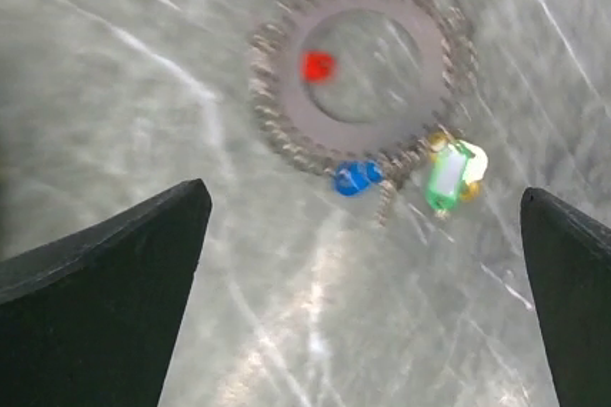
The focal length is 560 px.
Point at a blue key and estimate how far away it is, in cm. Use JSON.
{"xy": [354, 176], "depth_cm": 39.0}
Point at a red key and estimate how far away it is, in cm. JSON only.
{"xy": [314, 66], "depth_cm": 40.9}
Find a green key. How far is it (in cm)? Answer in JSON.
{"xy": [453, 176], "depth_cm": 39.0}
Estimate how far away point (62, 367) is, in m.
0.084
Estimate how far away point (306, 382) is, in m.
0.371
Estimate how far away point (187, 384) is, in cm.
37.5
